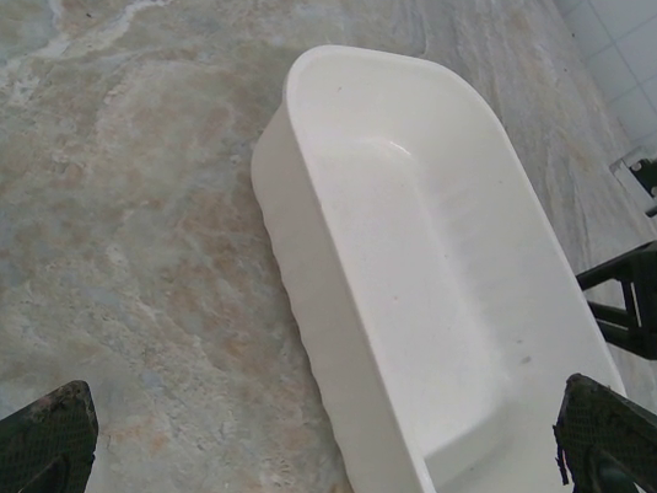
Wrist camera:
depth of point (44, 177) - 19.9 cm.
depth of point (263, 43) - 30.6 cm.
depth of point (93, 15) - 24.3 cm.
